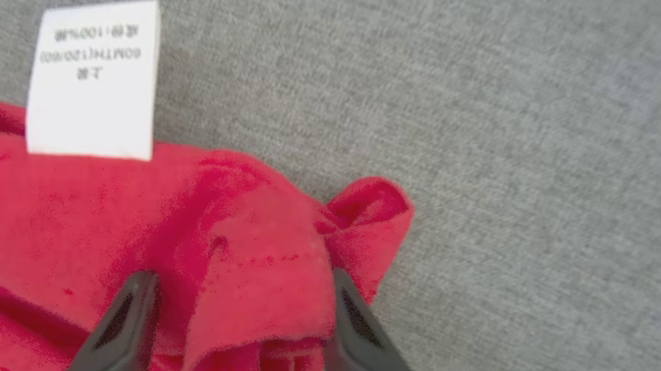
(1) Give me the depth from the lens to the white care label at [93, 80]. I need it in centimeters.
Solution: 9.4
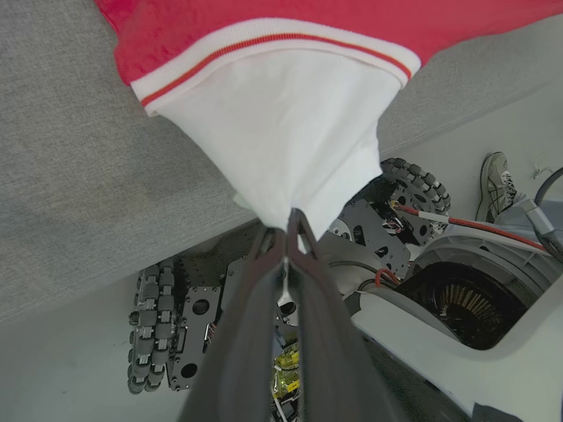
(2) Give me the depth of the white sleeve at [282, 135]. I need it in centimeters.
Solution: 12.5
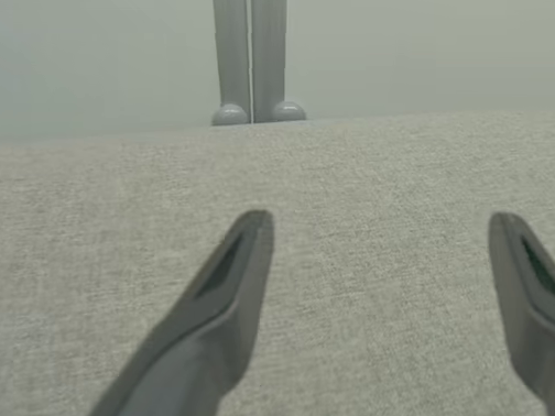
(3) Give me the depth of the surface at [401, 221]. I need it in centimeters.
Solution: 22.6
